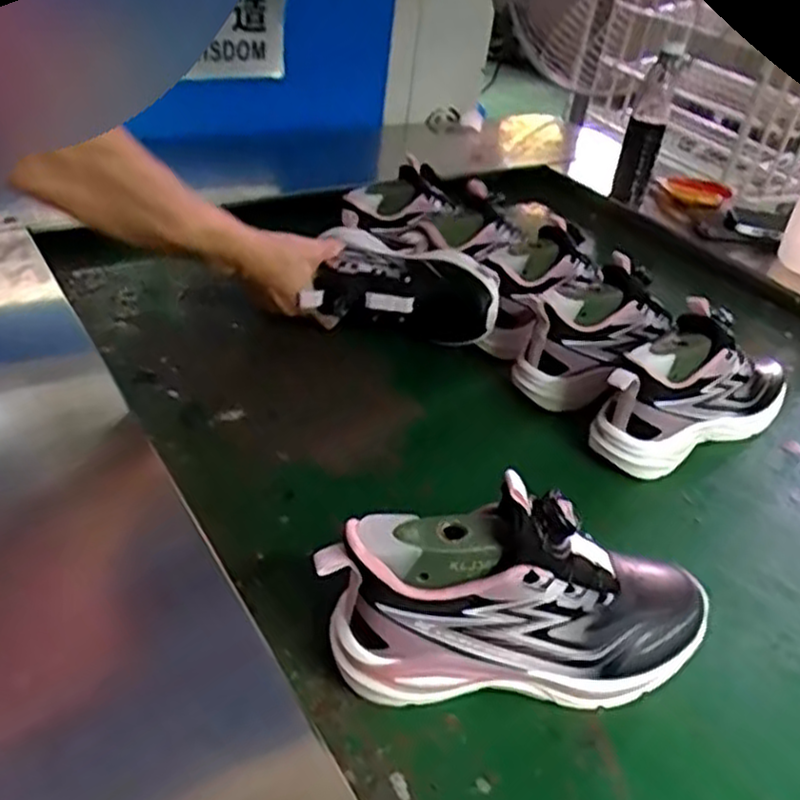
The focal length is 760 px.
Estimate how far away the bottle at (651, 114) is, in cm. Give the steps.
Edges: (672, 41), (623, 203)
Physical size ~ 24.3 cm
Size in pixels = sqrt((672 - 623)**2 + (203 - 41)**2) = 169 px
Distance from the camera = focal length * physical size / size in pixels = 760 * 24.3 / 169 = 109.3 cm
